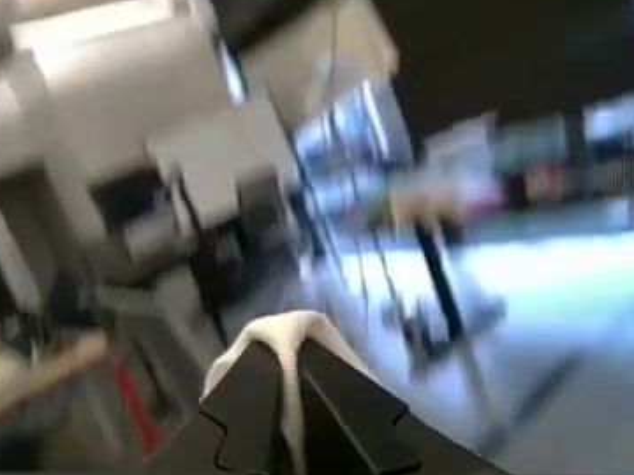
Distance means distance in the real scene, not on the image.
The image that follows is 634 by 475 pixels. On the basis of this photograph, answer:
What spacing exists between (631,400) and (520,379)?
19.56 inches

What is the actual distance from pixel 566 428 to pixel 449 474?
2.658m

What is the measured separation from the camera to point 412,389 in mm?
3098

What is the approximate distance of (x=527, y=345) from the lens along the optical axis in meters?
3.149

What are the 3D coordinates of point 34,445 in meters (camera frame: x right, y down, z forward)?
(-1.362, 1.009, 2.530)

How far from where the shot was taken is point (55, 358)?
8.453 feet

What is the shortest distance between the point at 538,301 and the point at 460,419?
3.979ft

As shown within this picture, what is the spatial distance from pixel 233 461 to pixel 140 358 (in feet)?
10.763

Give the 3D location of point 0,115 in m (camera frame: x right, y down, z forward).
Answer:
(-2.471, -0.967, 4.192)

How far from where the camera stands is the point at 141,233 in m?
3.644

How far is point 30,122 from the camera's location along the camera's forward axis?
14.057ft

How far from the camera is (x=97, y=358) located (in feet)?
8.301

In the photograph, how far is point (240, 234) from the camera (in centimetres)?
411.9

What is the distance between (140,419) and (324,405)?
3312mm

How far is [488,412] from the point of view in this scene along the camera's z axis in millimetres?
2674

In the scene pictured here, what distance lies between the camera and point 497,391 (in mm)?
2815

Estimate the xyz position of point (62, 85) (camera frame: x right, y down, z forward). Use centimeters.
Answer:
(-204.6, -123.0, 439.4)

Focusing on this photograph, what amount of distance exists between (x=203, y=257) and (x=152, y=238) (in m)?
0.413
